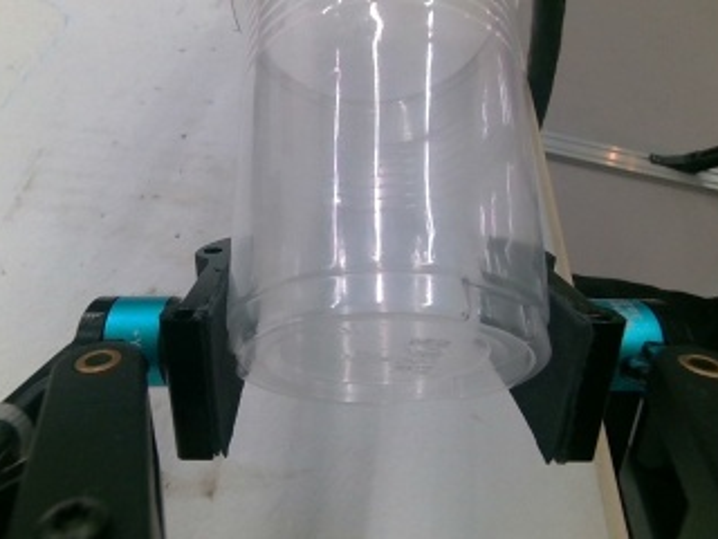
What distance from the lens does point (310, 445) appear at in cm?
17.9

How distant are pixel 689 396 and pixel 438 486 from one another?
0.421 ft

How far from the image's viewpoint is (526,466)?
0.189 meters

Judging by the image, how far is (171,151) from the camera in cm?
25.1

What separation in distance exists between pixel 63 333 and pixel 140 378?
14.8cm

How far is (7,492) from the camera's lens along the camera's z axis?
6.0 centimetres

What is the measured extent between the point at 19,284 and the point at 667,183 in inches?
55.16

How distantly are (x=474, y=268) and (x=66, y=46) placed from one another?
0.321 metres

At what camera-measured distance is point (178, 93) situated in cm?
27.8

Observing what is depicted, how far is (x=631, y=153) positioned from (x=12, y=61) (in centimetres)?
127.5

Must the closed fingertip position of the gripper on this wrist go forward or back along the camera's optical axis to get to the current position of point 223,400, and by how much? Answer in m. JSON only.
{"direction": "back", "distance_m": 0.027}

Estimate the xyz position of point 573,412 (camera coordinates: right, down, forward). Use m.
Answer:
(0.036, 0.024, 0.085)

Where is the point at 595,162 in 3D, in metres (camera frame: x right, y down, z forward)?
(0.571, -0.259, 1.218)

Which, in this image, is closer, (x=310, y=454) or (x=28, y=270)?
(x=310, y=454)

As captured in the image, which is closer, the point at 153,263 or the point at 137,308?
the point at 137,308

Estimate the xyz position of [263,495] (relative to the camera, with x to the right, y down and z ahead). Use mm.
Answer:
(-33, 78, 167)

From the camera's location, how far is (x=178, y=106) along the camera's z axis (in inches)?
10.68

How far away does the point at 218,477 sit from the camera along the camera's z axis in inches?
6.58

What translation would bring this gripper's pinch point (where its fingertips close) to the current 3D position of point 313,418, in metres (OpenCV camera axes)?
(-0.019, 0.049, 0.070)

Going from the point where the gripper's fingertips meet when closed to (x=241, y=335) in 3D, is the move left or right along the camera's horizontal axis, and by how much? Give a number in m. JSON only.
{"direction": "left", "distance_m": 0.022}

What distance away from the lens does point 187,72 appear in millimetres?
289

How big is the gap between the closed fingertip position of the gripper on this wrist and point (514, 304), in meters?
0.042

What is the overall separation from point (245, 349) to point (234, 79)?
25.1 cm

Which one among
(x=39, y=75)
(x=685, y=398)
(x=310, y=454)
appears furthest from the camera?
(x=39, y=75)

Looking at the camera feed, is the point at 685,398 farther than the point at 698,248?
No

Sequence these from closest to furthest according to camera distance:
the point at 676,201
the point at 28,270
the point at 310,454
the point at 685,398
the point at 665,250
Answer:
the point at 685,398 < the point at 310,454 < the point at 28,270 < the point at 665,250 < the point at 676,201

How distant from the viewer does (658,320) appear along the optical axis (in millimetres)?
88
